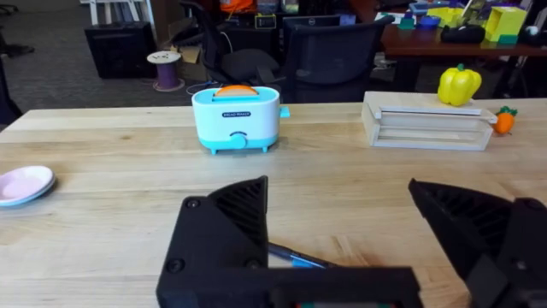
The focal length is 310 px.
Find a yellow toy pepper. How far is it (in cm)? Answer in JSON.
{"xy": [460, 80], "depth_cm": 51.0}
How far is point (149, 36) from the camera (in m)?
2.809
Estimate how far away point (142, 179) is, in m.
0.443
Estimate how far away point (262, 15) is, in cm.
235.3
